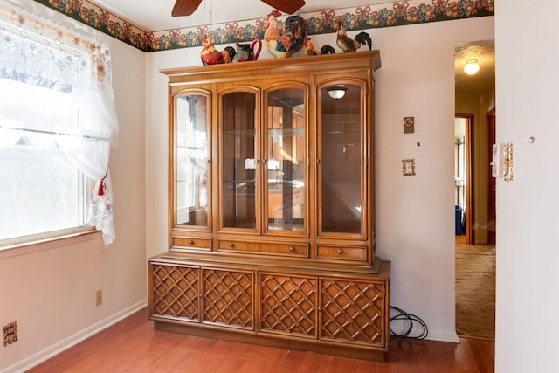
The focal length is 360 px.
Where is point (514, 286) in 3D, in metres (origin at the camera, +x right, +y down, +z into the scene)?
(0.75, 0.32, 1.16)

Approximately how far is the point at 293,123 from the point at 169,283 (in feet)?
5.21

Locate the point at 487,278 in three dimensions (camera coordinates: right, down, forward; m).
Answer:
(2.43, 1.07, 4.21)

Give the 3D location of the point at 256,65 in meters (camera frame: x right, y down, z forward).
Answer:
(-0.17, -0.91, 2.72)

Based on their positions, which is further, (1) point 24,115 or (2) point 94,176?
(2) point 94,176

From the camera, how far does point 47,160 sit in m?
2.49

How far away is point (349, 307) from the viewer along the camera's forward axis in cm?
244

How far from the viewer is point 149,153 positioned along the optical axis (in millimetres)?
3463

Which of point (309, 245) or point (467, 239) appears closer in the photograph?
point (309, 245)

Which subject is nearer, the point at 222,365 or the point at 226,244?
the point at 222,365

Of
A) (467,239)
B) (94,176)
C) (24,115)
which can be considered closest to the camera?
(24,115)

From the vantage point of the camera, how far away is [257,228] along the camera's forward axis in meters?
2.76

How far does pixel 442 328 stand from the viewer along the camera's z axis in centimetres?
278

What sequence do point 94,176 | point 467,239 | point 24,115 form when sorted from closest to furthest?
point 24,115 → point 94,176 → point 467,239

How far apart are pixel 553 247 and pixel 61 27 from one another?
2.99 meters

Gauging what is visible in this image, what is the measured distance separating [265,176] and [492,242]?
4633 mm

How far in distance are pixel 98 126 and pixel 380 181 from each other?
7.31 ft

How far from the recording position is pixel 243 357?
2494 mm

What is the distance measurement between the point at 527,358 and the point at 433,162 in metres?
1.90

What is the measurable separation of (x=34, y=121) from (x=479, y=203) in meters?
5.70

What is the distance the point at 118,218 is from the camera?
316 cm

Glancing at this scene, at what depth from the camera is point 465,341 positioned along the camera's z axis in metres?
2.74

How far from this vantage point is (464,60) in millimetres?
3922
